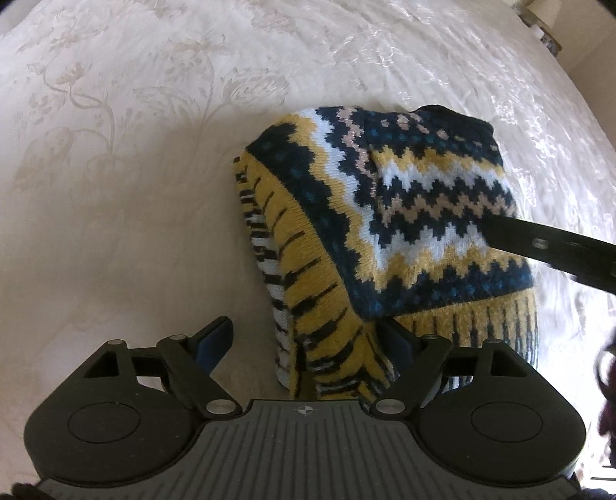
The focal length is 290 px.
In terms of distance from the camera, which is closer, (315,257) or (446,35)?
(315,257)

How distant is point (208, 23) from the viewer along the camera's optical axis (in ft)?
0.67

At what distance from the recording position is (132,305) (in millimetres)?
135

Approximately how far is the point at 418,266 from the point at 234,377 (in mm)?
115

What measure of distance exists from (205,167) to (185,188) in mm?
18

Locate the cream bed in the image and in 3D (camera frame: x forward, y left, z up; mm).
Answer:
(154, 154), at (157, 98, 69)

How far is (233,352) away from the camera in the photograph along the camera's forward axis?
146 millimetres

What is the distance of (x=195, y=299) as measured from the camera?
0.15 m

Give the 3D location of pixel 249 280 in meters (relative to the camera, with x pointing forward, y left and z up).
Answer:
(0.158, 0.032, -0.010)

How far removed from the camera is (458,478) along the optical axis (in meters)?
0.04

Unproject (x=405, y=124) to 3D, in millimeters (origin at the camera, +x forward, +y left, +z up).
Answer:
(171, -67, 93)

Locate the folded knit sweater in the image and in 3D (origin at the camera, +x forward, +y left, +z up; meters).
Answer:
[377, 215], at (0.144, -0.037, 0.024)

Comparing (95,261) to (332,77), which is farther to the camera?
(332,77)

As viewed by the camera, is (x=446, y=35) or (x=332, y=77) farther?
(x=446, y=35)

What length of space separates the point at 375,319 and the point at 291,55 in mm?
237

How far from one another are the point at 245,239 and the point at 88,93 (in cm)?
18.7

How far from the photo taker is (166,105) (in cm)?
16.8

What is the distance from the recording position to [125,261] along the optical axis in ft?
0.46

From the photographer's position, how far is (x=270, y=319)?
0.512 ft
